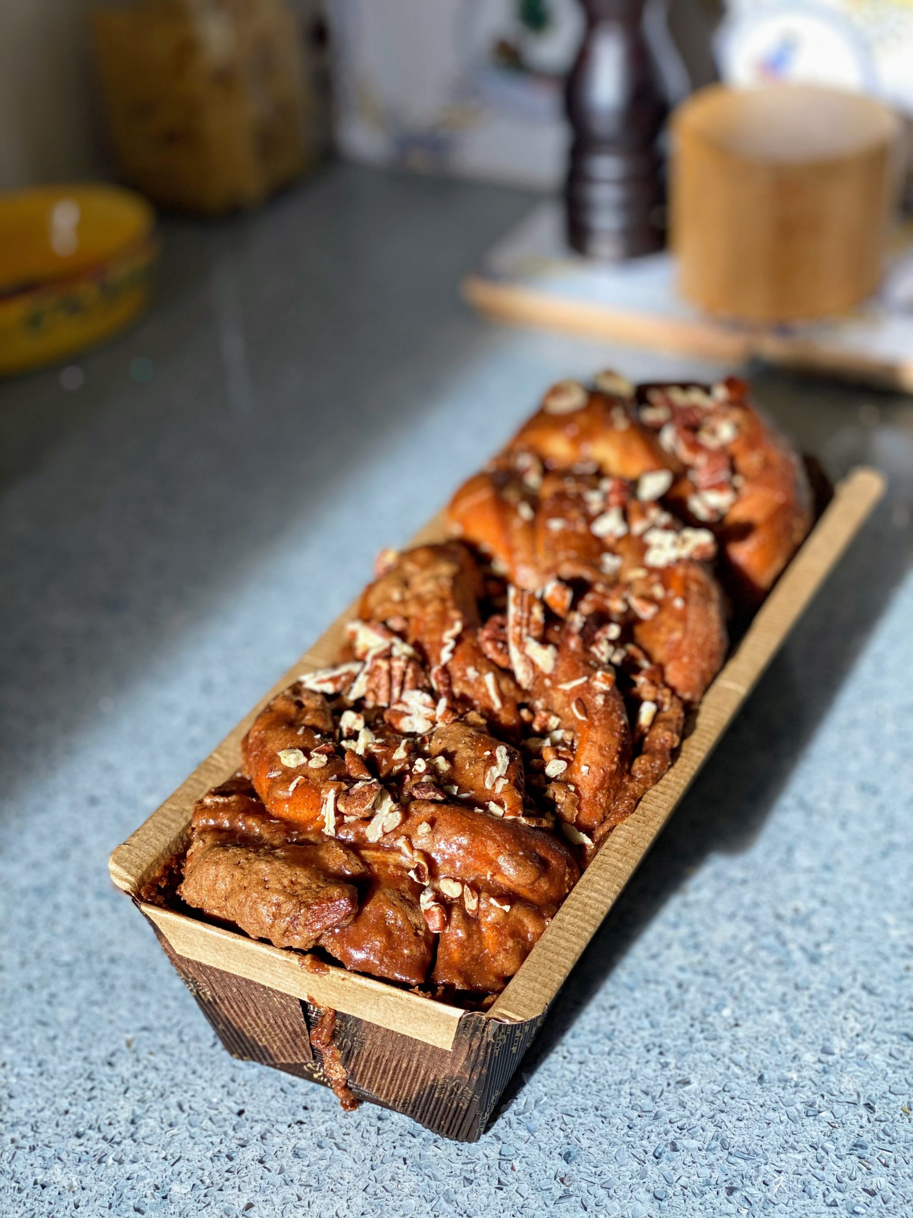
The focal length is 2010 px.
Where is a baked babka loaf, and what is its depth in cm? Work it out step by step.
Location: (504, 690)
Opposite edges: (285, 943), (748, 407)
Size in pixels = √((748 - 285)² + (943 - 407)²) = 708 px
Actual size ≈ 17.5 cm
Depth = focal length × actual size / size in pixels = 2010 × 17.5 / 708 = 49.7 cm
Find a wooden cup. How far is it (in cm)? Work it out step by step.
Location: (781, 201)
Opposite edges: (744, 320), (814, 87)
Size in pixels = √((814 - 744)² + (320 - 87)²) = 243 px
Actual size ≈ 9.4 cm
Depth = focal length × actual size / size in pixels = 2010 × 9.4 / 243 = 77.8 cm
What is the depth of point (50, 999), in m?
0.534
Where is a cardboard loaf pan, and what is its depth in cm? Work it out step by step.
Location: (391, 1016)
Opposite edges: (233, 1053), (878, 498)
Size in pixels = √((878 - 233)² + (1053 - 498)²) = 851 px
Actual size ≈ 19.7 cm
Depth = focal length × actual size / size in pixels = 2010 × 19.7 / 851 = 46.5 cm
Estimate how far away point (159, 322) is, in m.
0.879
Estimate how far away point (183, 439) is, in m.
0.788
